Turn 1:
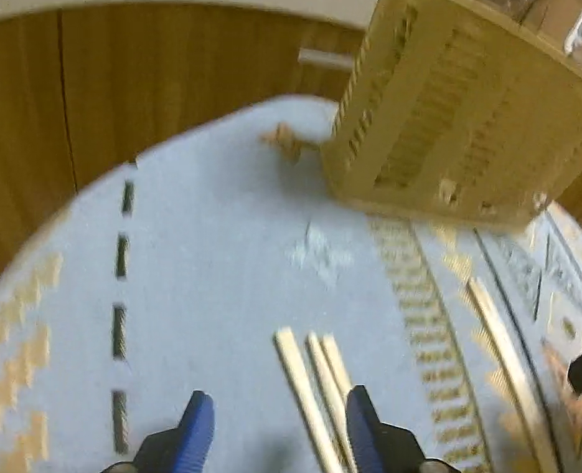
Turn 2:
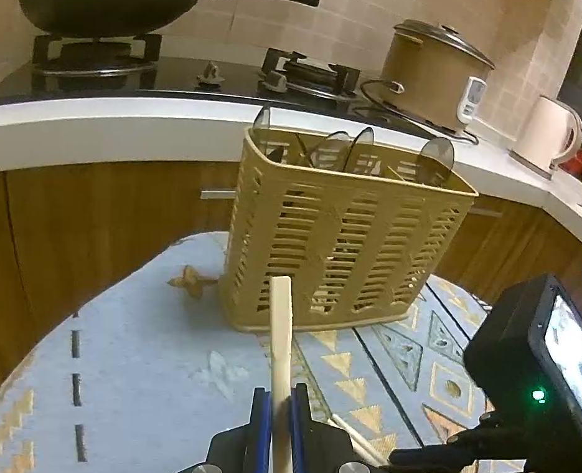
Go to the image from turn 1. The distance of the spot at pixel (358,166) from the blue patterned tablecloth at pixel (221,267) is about 9.9 cm.
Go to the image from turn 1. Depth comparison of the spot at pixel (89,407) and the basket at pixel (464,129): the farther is the basket at pixel (464,129).
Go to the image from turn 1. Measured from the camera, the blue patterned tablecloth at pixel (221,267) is 19.0 cm away.
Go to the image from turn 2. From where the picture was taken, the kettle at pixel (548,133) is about 94.3 cm away.
